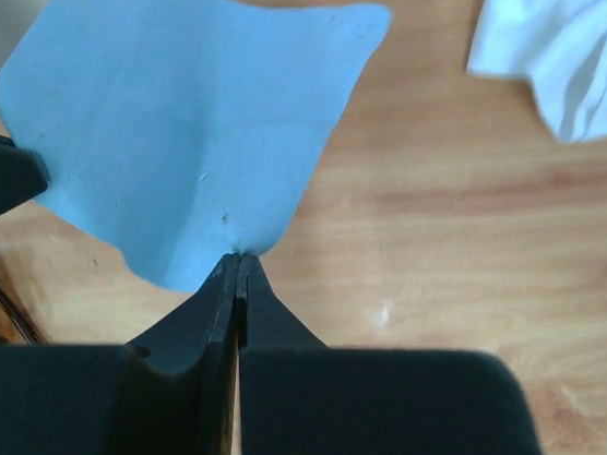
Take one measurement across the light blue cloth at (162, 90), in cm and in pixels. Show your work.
Physical size ≈ 9.8 cm
Edge pixels: (31, 24), (315, 168)
Size in pixels = √((315 − 31)² + (168 − 24)²) = 318 px
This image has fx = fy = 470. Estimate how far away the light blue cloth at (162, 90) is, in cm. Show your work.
Distance from the camera = focal length × physical size ÷ size in pixels = 470 × 9.8 ÷ 318 = 14.5 cm
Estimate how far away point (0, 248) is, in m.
0.332
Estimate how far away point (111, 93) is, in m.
0.147
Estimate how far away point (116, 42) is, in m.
0.149
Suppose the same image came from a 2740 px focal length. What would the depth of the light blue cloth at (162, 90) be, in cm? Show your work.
Distance from the camera = focal length × physical size ÷ size in pixels = 2740 × 9.8 ÷ 318 = 84.4 cm
